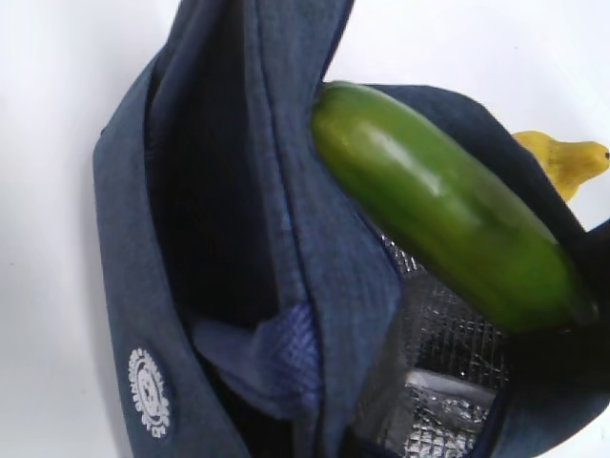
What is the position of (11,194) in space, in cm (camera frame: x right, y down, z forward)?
(-16.8, -1.1, 27.2)

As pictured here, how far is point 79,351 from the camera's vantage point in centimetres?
25.4

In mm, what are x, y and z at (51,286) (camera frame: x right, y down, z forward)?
(-140, 40, 261)

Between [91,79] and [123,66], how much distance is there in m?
0.024

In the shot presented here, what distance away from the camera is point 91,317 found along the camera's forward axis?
0.861 feet

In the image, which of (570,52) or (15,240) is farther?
(570,52)

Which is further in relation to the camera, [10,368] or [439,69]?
[439,69]

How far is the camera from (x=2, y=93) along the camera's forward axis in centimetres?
29.1

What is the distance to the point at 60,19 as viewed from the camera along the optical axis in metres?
0.324

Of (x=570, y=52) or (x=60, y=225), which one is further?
(x=570, y=52)

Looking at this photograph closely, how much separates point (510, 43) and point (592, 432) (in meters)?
0.359

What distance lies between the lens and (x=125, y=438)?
0.245 meters

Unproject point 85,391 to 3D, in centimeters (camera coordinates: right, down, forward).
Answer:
(-11.5, 9.3, 24.9)

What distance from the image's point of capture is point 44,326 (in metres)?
0.253

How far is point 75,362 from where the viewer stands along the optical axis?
9.92 inches

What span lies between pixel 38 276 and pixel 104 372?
0.065 meters

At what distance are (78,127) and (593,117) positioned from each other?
0.474 meters

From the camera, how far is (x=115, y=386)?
0.833 ft

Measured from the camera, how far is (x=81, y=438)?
24.0cm

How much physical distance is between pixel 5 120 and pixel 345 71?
0.248 metres
